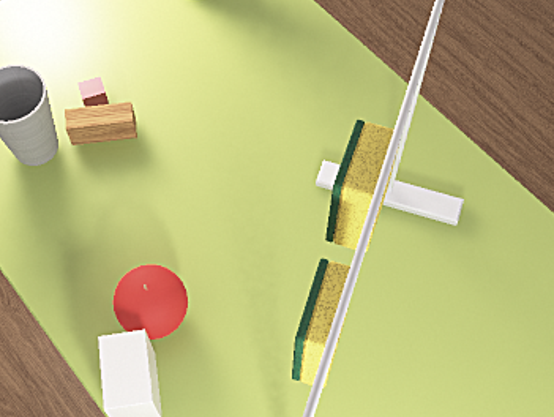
The image puts the surface at (275, 179) at a depth of 37 inches.
Of the surface at (116, 416) and the block seen at (93, 92), the one sitting further away is the block seen at (93, 92).
The camera's distance to the surface at (14, 411) comes out to 69 inches.
A string stretched from the block seen at (93, 92) to the surface at (14, 411) would measure 41 inches.
The surface at (134, 117) has a depth from the camera of 38 inches.
The direct distance between the surface at (164, 311) and the surface at (27, 150) works out to 10 inches.
The camera's distance to the surface at (164, 311) comes out to 32 inches.
